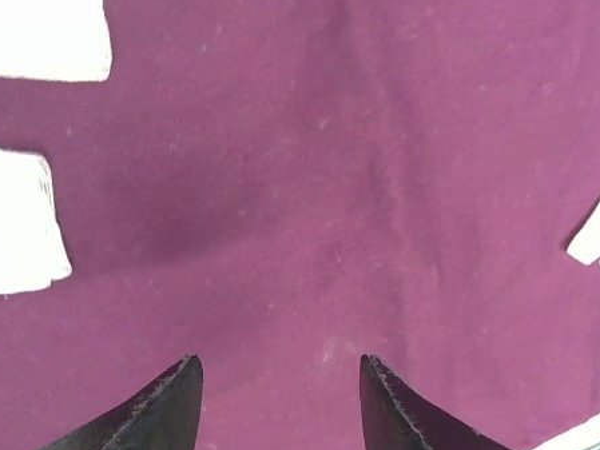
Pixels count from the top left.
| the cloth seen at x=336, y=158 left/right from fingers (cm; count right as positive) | 1.8 |
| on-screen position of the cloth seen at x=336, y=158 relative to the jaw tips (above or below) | above |
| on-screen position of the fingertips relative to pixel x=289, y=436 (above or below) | above |
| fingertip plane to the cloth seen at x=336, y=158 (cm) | 7.9 |
